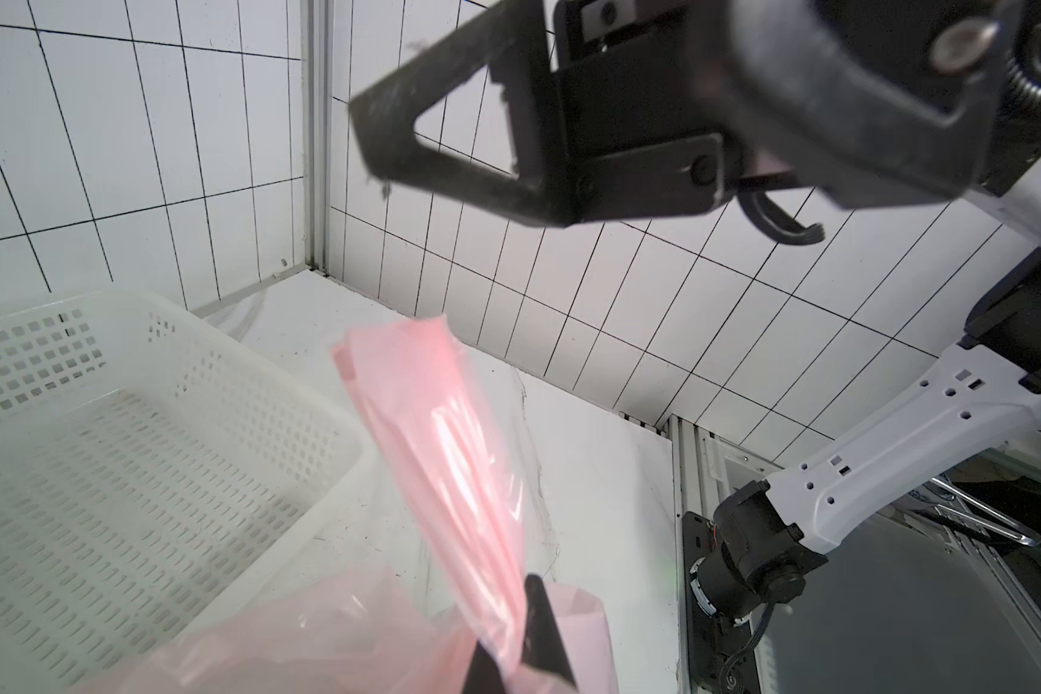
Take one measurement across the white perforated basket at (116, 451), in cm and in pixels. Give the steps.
Physical span ~ 30.1 cm
Opposite edges: (142, 293), (142, 652)
Apparent span = 652 - 293 = 359 px
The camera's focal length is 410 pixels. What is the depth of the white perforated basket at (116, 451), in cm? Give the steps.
Distance from the camera = focal length * physical span / apparent span = 410 * 30.1 / 359 = 34.4 cm
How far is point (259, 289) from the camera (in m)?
0.64
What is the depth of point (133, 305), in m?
0.41
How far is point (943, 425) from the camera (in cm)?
30.4
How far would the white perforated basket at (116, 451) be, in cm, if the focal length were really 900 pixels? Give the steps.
Distance from the camera = focal length * physical span / apparent span = 900 * 30.1 / 359 = 75.5 cm
